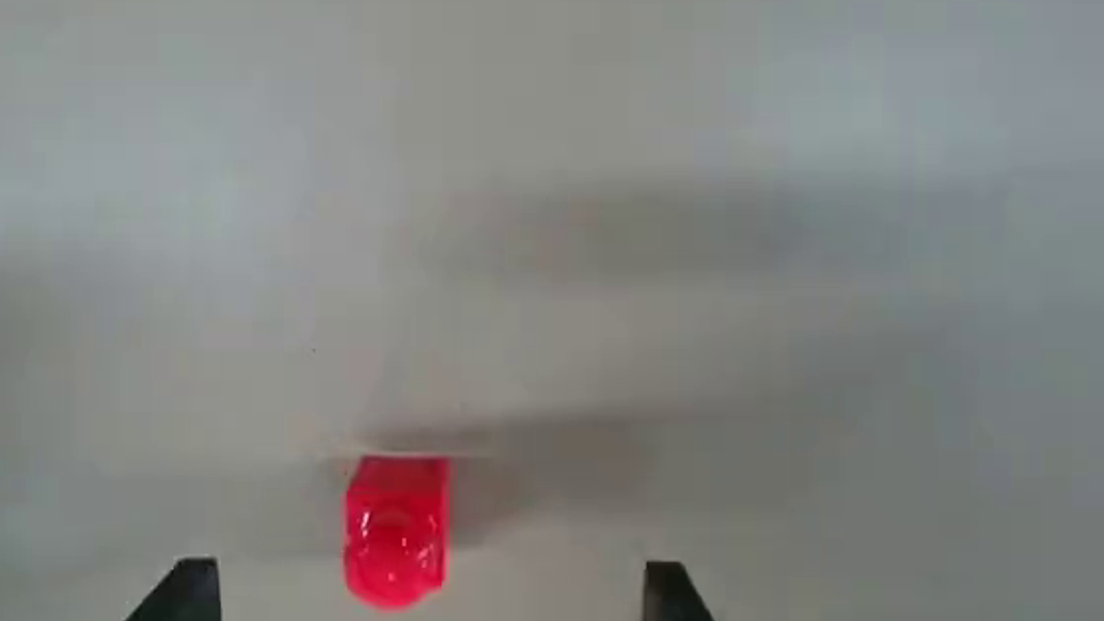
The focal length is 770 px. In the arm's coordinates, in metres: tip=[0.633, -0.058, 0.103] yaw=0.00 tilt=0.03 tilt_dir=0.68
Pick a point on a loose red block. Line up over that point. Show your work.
Loose red block: at (399, 527)
Where the gripper would land: (449, 448)
Error right in the image ≈ -0.014 m
Error up in the image ≈ -0.016 m
Image right, in the arm's axes = (cos(yaw), sin(yaw)) = (cos(0.00), sin(0.00)) = (1.000, 0.000)
Image up, in the arm's axes = (-sin(yaw), cos(yaw)) = (0.000, 1.000)
Move = error right · image right + error up · image up = -0.014 · (1.000, 0.000) + (-0.016) · (0.000, 1.000) = (-0.014, -0.016) m
Target = tip + move = (0.633, -0.058) + (-0.014, -0.016) = (0.619, -0.074) m
Distance to move = √((-0.014)² + (-0.016)²) = 0.021 m
Lined up before moving (within 0.02 m)? 0.021 ≥ 0.02, so no
